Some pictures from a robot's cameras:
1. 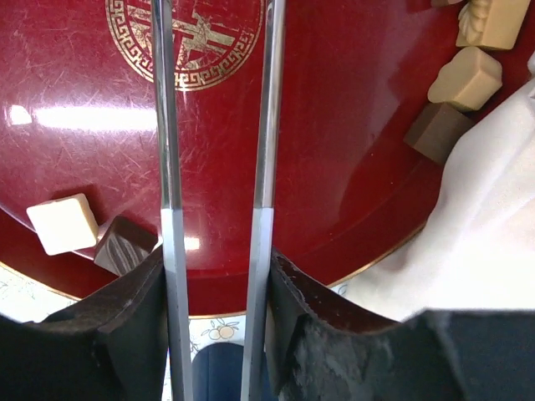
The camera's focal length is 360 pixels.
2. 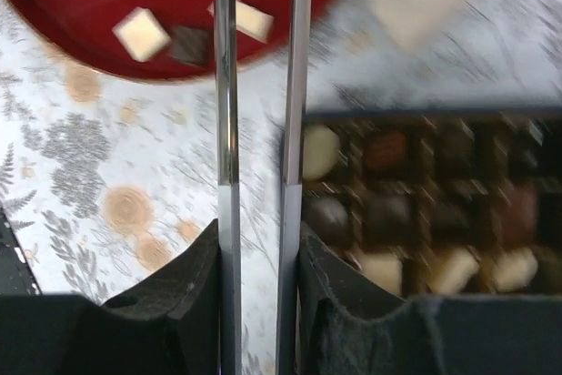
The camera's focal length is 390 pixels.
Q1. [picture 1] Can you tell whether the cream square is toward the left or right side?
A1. left

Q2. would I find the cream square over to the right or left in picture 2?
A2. left

